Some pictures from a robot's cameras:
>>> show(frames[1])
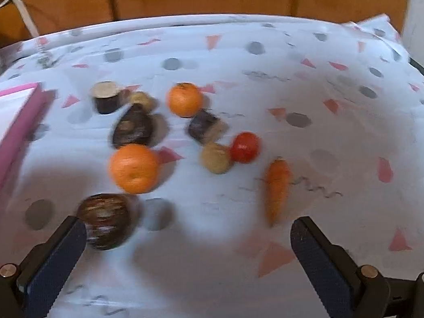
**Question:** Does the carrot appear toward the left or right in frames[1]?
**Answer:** right

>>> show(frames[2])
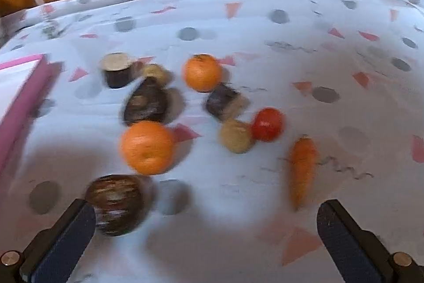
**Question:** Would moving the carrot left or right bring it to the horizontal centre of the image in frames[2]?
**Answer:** left

